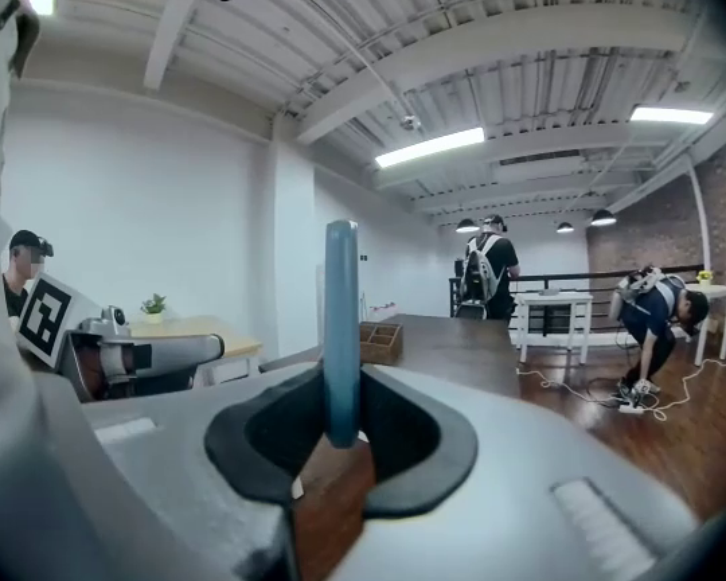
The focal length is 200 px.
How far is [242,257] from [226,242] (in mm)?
214

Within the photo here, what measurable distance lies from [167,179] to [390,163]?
2250mm

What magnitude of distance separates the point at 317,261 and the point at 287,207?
84.0cm

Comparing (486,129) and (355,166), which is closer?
(486,129)

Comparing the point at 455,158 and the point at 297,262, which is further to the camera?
the point at 455,158

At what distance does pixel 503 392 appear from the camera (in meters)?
0.487

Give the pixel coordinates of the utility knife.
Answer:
(340, 324)

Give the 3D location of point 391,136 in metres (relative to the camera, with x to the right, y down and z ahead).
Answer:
(0.437, -2.085, 2.324)

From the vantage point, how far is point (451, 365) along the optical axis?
2.296 feet

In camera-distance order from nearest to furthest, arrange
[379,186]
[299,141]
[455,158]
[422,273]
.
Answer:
1. [299,141]
2. [455,158]
3. [379,186]
4. [422,273]

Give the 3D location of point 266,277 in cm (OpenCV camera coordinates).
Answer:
(-95.6, -11.5, 188.8)

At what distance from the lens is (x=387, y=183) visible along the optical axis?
10.629 ft

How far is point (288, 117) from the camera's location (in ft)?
5.638

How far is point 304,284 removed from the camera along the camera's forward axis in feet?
6.977

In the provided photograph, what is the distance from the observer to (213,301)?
5.098 feet

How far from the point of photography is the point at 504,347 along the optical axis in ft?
2.614

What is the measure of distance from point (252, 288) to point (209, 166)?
1.268m

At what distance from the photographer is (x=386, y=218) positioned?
12.784 feet
